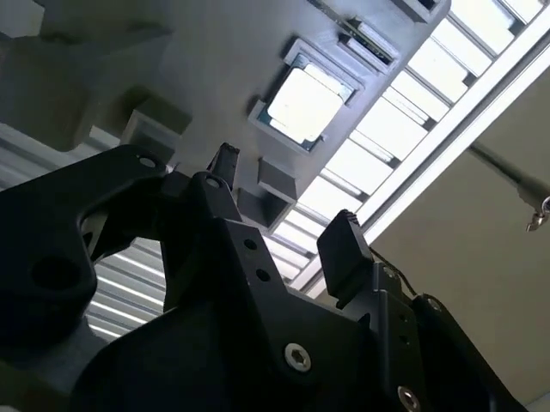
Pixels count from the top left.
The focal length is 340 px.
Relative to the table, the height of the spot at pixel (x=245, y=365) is eight inches.
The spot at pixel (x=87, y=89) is five inches above the table.
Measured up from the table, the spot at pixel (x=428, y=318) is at seven inches.
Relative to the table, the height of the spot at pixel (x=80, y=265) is eight inches.
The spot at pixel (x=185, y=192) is six inches above the table.
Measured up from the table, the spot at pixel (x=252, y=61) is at zero inches.
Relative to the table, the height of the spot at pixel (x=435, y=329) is seven inches.
